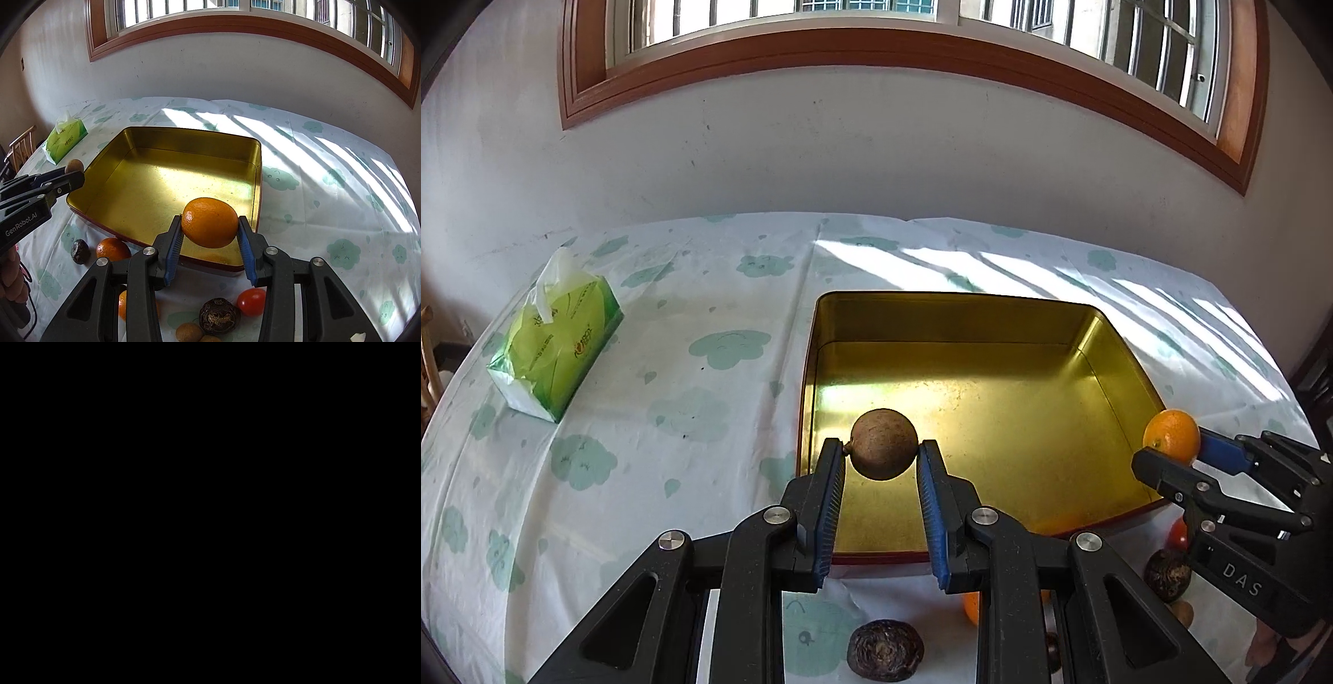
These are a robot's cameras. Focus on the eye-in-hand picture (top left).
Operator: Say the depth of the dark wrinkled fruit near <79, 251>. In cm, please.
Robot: 13.3 cm.
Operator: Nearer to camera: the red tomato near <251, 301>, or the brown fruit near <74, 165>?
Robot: The red tomato.
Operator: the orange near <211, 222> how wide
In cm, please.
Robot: 3.8 cm.
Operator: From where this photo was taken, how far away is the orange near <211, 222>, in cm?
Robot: 9.7 cm.
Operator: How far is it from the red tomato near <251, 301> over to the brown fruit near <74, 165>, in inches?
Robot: 8.7 in.
